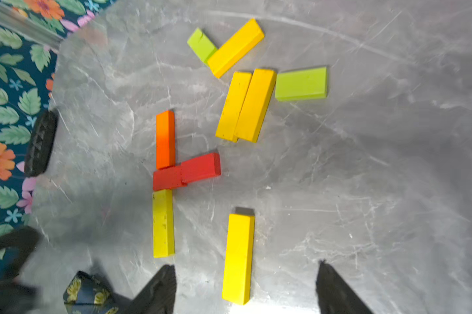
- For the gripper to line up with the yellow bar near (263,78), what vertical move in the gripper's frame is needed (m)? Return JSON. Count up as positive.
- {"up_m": 0.039}
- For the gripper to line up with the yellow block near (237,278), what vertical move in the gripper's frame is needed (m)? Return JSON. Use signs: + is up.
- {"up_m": -0.152}
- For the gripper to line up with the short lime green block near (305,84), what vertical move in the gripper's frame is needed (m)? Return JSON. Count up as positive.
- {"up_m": 0.038}
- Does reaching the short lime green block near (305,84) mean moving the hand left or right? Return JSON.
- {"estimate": "right"}
